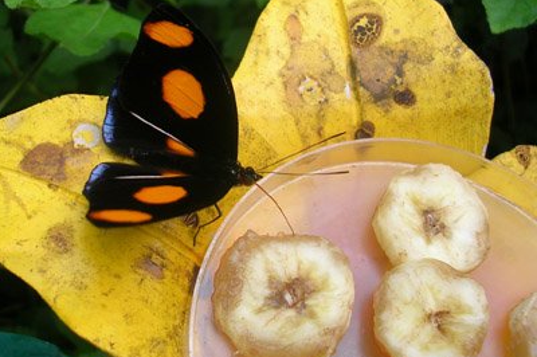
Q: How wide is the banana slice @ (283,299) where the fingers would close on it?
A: about 0.031 meters
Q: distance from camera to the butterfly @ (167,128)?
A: about 0.277 meters
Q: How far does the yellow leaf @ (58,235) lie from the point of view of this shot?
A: about 0.256 meters
